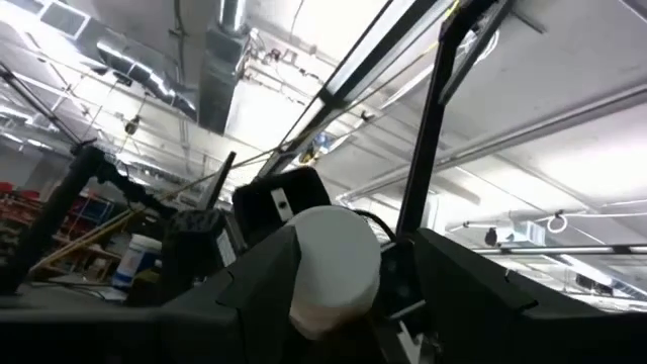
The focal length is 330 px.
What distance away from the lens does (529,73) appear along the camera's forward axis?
2.129m

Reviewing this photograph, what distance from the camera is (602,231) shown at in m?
3.368

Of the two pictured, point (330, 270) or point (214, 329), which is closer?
point (214, 329)

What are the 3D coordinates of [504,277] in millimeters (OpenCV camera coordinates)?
(39, 20, 70)

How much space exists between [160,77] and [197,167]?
1926 mm

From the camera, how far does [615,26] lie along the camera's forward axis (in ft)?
5.764

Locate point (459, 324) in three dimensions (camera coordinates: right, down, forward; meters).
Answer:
(0.031, 0.033, 0.077)

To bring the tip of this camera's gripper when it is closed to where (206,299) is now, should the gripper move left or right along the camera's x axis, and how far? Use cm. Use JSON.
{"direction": "left", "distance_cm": 3.2}

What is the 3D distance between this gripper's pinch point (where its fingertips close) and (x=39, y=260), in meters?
0.978

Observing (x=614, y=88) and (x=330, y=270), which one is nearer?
(x=330, y=270)

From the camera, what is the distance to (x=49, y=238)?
0.781 metres

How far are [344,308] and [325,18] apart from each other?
8.503ft

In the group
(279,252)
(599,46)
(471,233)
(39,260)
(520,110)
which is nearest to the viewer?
(279,252)

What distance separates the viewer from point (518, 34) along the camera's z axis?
1.933 m

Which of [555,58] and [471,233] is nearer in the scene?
[555,58]

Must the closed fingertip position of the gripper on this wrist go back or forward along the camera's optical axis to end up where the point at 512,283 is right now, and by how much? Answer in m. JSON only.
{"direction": "back", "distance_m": 0.042}

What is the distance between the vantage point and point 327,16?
2.346m

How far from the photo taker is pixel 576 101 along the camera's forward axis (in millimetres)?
2214

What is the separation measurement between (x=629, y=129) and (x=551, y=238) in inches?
65.94

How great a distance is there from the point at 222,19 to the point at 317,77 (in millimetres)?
871

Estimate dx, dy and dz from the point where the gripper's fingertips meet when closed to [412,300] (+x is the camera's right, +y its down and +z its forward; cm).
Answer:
(4.2, 5.1, 8.9)

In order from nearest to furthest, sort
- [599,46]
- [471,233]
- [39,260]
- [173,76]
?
[39,260], [599,46], [173,76], [471,233]

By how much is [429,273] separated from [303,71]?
2933mm

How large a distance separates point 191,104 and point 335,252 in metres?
3.723

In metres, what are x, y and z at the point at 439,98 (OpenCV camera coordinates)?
(0.230, -0.176, 0.664)

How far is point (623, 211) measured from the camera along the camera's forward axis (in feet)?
10.158

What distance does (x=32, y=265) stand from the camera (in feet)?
2.482
